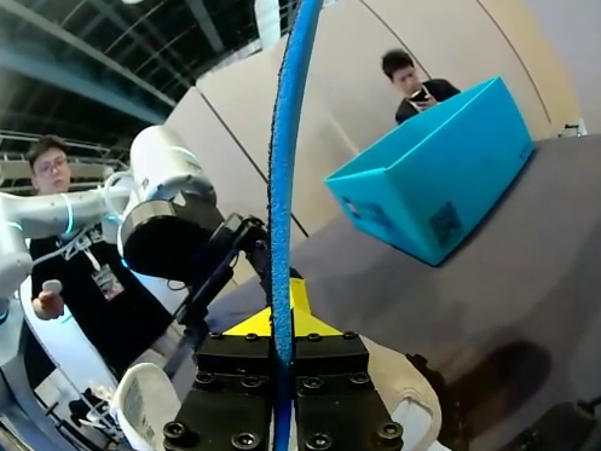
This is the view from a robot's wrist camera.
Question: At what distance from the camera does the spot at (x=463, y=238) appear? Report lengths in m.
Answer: around 0.29 m

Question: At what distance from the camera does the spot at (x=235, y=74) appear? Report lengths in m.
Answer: around 1.49 m

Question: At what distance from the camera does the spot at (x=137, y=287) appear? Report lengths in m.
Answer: around 0.86 m

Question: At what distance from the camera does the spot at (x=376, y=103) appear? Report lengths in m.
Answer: around 1.60 m

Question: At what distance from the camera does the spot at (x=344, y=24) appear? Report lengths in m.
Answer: around 1.41 m

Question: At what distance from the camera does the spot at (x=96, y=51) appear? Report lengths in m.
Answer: around 2.54 m

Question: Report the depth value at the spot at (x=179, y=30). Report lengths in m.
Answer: around 3.44 m

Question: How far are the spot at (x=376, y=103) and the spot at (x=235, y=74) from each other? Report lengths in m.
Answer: around 1.01 m

